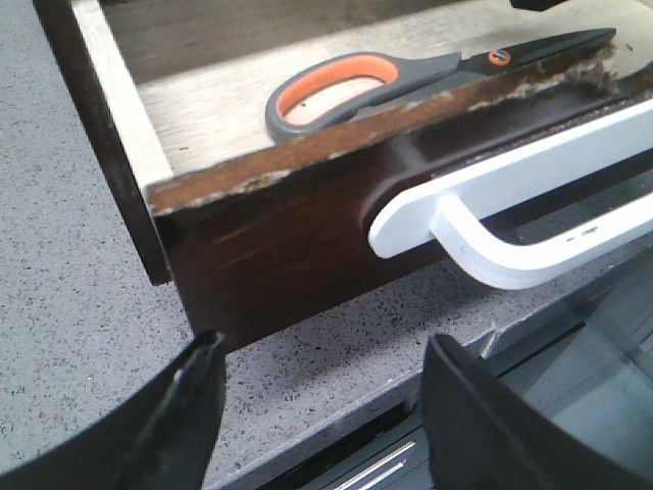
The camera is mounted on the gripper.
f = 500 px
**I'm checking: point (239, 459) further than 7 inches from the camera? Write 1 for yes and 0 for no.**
1

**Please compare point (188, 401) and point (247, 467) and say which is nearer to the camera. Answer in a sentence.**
Point (188, 401) is nearer the lens.

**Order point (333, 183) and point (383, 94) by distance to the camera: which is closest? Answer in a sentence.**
Point (333, 183) sits closer.

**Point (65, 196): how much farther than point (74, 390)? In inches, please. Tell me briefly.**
Roughly 3.5 inches farther from the camera.

